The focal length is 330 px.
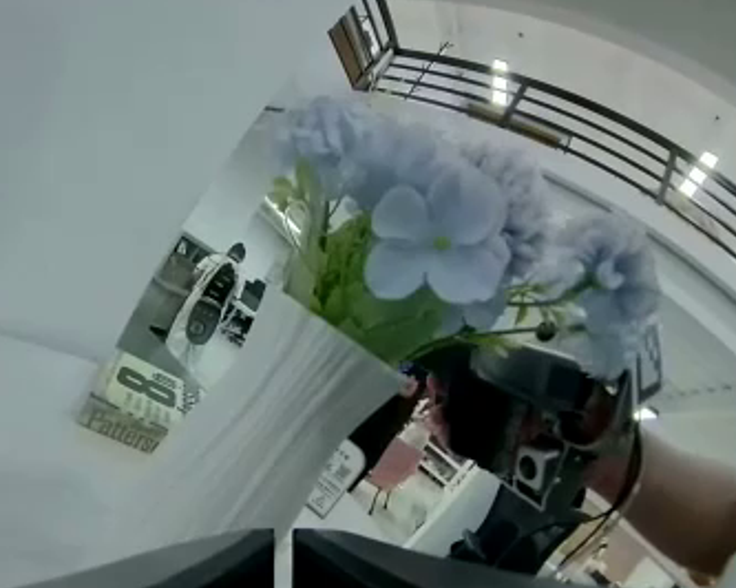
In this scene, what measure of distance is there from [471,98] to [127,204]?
3404 mm

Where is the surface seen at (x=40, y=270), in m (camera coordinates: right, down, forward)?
(-0.410, -0.052, 0.300)

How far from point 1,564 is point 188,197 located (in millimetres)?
514

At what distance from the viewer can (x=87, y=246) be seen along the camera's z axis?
0.351 meters

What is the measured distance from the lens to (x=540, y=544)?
3.773ft

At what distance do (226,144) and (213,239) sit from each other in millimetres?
3682

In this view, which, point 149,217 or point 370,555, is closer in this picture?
point 370,555

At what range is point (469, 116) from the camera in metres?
2.976

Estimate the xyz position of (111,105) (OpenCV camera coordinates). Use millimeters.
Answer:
(-290, -252, 313)

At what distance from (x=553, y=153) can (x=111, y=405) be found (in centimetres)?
283.7

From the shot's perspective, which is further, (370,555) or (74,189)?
(74,189)

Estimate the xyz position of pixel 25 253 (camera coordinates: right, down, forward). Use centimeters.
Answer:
(-40.8, -7.5, 27.5)

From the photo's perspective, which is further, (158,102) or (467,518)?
(467,518)

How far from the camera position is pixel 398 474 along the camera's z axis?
10.285ft

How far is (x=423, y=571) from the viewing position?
2.54 inches

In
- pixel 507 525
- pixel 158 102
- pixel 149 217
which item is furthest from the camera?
pixel 507 525

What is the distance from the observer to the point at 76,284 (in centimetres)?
35.1

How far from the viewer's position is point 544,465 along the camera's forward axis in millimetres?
211

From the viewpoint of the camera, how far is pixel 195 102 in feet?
1.353

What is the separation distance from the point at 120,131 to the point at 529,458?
551mm

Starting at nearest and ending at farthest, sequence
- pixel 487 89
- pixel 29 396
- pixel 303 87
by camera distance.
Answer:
pixel 29 396
pixel 303 87
pixel 487 89

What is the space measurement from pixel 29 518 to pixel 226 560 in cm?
22.7

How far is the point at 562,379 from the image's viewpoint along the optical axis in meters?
0.197
